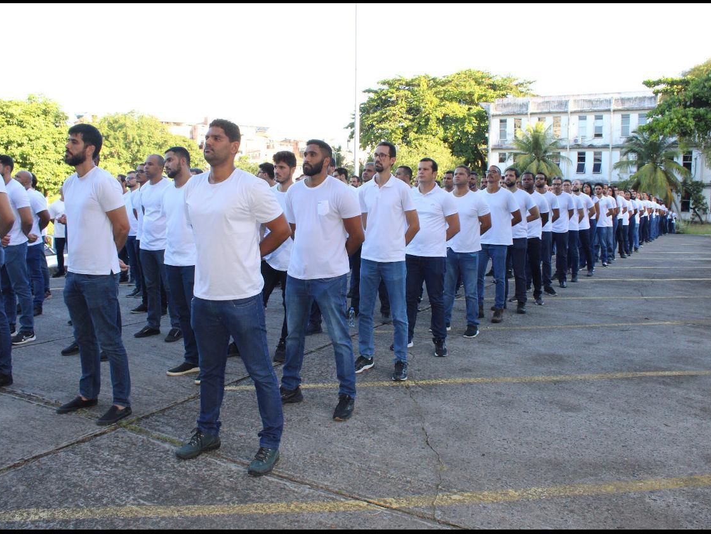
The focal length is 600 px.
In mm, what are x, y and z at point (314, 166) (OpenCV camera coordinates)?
(-322, -788, 4702)

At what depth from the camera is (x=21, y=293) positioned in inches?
271

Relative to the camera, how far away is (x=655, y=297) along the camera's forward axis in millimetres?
10585

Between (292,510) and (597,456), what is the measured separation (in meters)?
2.08

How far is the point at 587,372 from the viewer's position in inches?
233

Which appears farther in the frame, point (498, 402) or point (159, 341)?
point (159, 341)

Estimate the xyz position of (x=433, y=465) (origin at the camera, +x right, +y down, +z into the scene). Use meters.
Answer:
(0.50, 1.27, 3.82)

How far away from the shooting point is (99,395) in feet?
16.8

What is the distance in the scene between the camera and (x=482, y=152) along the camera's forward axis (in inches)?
2277

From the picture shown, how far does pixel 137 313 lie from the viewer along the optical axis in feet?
29.1

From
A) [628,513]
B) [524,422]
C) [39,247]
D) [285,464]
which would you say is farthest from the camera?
[39,247]

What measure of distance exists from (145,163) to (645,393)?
645 centimetres

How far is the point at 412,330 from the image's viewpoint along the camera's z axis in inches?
269

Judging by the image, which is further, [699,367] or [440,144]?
[440,144]

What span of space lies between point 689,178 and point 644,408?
4844 cm

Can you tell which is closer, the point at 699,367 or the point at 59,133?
the point at 699,367

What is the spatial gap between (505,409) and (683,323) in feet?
15.9

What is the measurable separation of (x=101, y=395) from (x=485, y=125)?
176ft

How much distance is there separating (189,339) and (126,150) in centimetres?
6232

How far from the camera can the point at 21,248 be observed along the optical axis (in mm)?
6923

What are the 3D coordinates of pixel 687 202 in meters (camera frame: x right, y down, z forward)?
(27.49, -5.34, 48.85)

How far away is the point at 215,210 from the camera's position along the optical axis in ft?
12.0

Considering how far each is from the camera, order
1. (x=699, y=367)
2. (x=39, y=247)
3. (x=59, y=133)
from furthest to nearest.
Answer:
1. (x=59, y=133)
2. (x=39, y=247)
3. (x=699, y=367)
